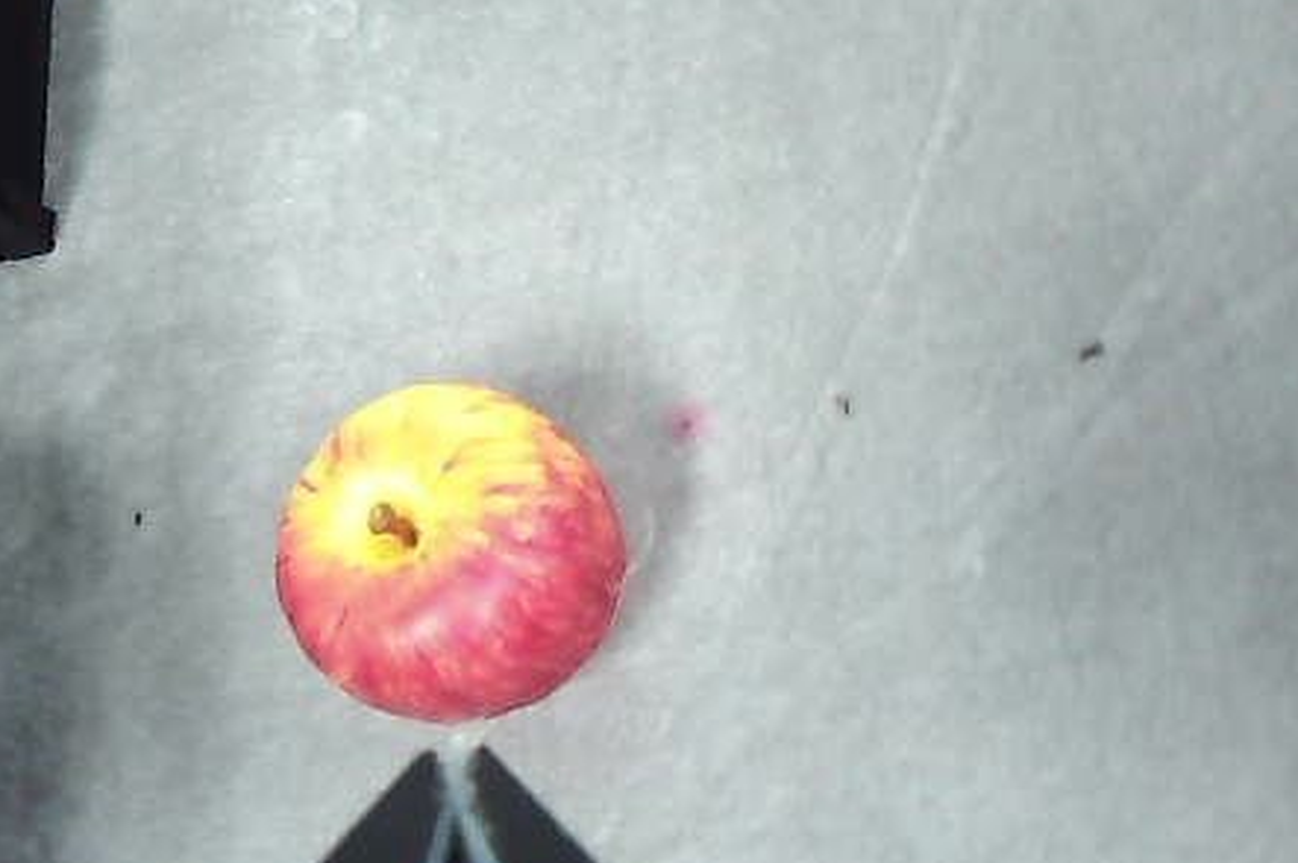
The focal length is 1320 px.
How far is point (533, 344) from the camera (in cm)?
35.0
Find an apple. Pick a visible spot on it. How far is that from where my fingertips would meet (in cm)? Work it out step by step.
Where the fingertips would meet: pixel (459, 782), depth ≈ 13.4 cm
Apple: pixel (453, 544), depth ≈ 27.0 cm
Ahead = object depth - fingertip depth = 27.0 - 13.4 = 13.6 cm
Right of the fingertips ≈ -0.1 cm
Down from the fingertips ≈ -2.2 cm
Straight-line distance = sqrt(ahead^2 + right^2 + down^2) = sqrt(13.6^2 + (-0.1)^2 + (-2.2)^2) = 13.8 cm
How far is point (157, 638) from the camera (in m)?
0.370
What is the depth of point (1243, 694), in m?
0.267
